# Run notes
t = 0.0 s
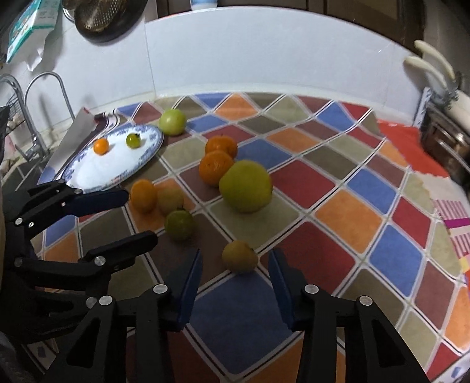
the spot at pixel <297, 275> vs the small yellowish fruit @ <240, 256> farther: The small yellowish fruit @ <240, 256>.
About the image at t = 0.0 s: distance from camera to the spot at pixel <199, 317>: 4.8 inches.
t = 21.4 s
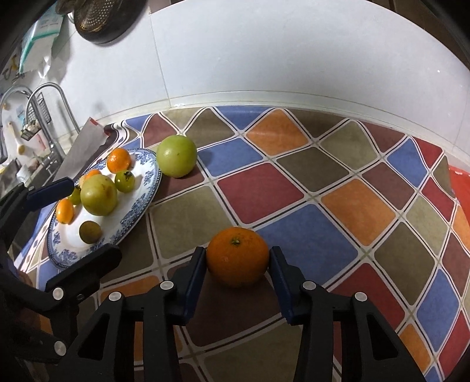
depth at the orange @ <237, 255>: 4.0 inches.
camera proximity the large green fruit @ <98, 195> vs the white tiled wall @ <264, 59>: The large green fruit.
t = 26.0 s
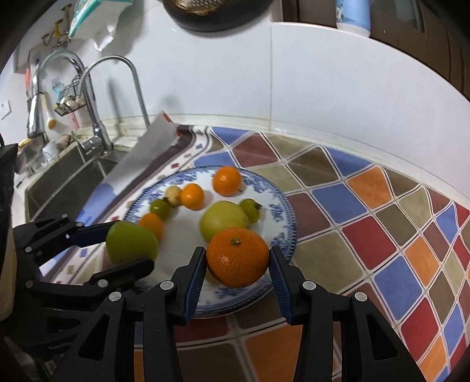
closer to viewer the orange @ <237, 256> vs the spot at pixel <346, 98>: The orange @ <237, 256>.
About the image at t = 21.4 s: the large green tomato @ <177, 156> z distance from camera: 7.2 inches.
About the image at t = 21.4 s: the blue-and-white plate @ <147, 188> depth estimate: 7.4 inches.
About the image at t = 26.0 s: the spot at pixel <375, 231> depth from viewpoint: 7.5 inches.
